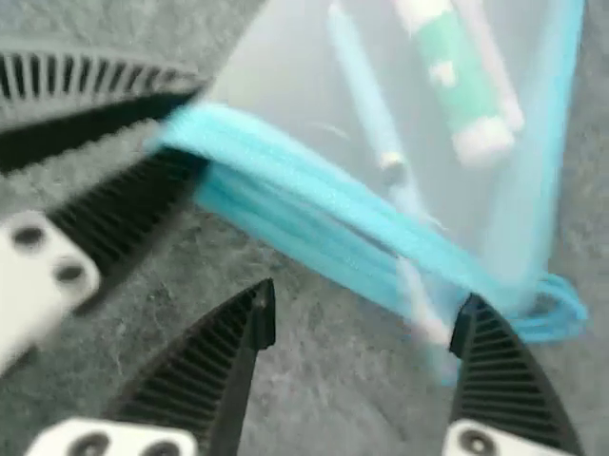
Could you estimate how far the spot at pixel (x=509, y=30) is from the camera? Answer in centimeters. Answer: It's 22.7 centimeters away.
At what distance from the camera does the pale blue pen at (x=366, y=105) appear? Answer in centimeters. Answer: Maybe 21.0 centimeters.
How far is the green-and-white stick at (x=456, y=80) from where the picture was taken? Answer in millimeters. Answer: Roughly 216 millimeters.
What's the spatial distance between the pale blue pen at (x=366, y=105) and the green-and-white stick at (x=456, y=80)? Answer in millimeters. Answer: 48 millimeters
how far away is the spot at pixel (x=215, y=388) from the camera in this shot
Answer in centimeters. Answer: Around 8.9 centimeters.
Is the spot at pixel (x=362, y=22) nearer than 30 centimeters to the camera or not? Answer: yes
